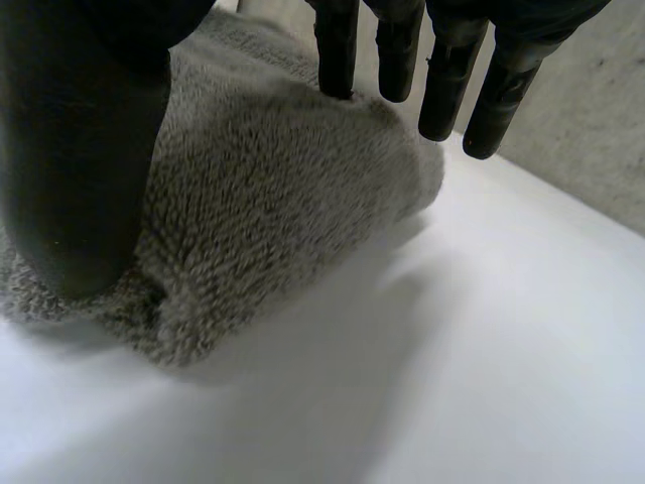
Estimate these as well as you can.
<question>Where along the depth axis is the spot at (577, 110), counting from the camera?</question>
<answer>Roughly 50.7 centimeters from the viewpoint.</answer>
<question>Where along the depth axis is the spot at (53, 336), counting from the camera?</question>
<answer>Roughly 23.0 centimeters from the viewpoint.</answer>
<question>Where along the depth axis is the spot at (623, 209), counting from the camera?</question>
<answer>Roughly 49.8 centimeters from the viewpoint.</answer>
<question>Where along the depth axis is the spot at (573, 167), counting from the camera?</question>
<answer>Roughly 52.2 centimeters from the viewpoint.</answer>
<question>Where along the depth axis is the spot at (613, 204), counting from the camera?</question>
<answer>Roughly 50.3 centimeters from the viewpoint.</answer>
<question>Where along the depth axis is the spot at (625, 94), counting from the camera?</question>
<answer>Roughly 47.4 centimeters from the viewpoint.</answer>
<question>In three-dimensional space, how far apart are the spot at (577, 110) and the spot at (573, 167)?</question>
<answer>About 7.3 centimeters, straight-line.</answer>
